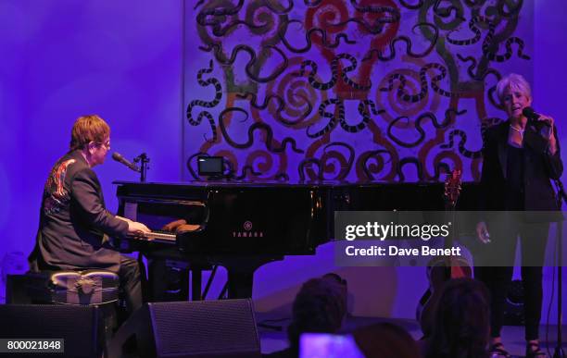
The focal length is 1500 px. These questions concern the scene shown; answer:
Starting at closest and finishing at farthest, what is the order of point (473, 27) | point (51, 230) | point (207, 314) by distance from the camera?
1. point (207, 314)
2. point (51, 230)
3. point (473, 27)

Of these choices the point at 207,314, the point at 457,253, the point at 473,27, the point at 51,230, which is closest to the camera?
the point at 207,314

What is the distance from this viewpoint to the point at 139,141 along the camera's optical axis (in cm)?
1140

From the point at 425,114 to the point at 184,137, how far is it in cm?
184

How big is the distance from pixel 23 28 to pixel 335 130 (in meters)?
2.46

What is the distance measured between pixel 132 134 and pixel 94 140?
12.3ft

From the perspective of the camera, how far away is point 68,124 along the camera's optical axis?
11422 mm

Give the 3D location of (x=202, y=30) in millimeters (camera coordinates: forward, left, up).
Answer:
(11328, 611, 1117)

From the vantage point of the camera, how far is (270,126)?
1125 cm

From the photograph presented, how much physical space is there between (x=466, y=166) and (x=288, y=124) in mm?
1356

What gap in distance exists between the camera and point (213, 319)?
4.43m

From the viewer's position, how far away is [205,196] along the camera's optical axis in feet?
26.1

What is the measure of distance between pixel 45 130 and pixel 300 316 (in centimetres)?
819

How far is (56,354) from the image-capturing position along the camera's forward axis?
4156mm

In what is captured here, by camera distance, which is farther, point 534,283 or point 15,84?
point 15,84

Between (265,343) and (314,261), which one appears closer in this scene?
(265,343)

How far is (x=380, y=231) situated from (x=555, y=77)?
79.2 inches

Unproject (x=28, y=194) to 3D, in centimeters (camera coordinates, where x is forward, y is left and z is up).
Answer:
(1148, 195, -12)

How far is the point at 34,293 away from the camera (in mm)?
7277

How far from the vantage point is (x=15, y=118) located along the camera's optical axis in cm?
1127

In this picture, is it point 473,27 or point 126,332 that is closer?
point 126,332

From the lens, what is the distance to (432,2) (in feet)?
36.2

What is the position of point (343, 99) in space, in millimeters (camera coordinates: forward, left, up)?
(11133, -443, 590)
